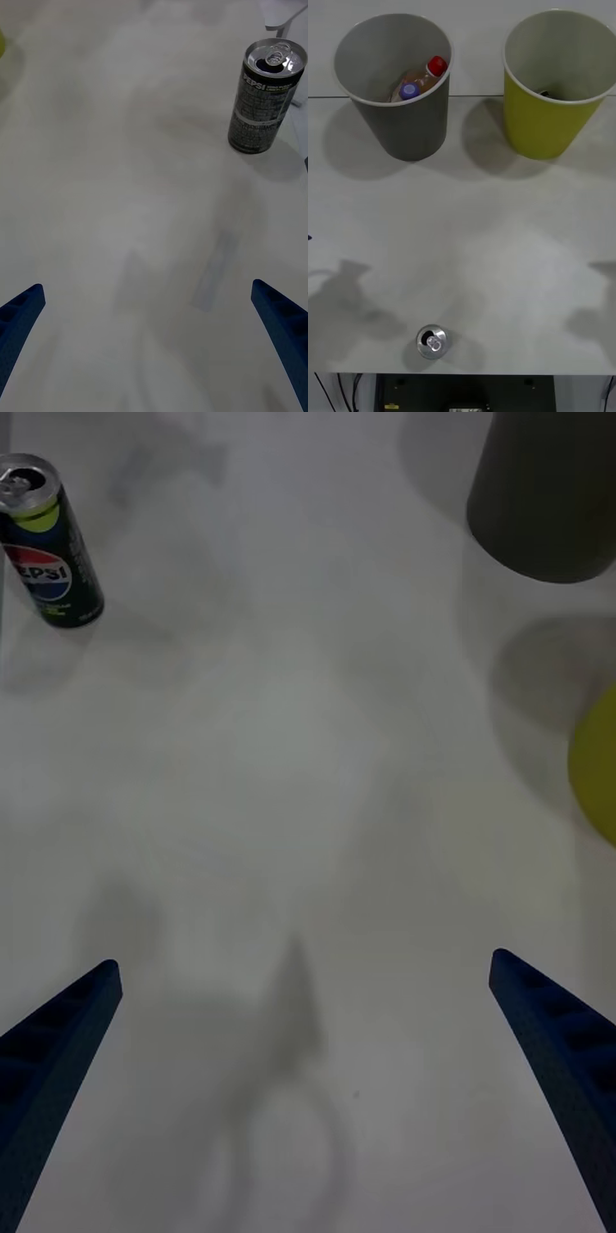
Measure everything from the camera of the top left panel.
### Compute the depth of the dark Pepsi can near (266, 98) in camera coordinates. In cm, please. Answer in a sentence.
The dark Pepsi can near (266, 98) sits 24.9 cm from the camera.

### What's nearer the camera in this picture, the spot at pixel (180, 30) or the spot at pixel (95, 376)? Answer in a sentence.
Of the spot at pixel (180, 30) and the spot at pixel (95, 376), the one in front from the camera's view is the spot at pixel (95, 376).

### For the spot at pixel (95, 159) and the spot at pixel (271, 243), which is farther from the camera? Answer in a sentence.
Between the spot at pixel (95, 159) and the spot at pixel (271, 243), the more distant from the lens is the spot at pixel (95, 159).

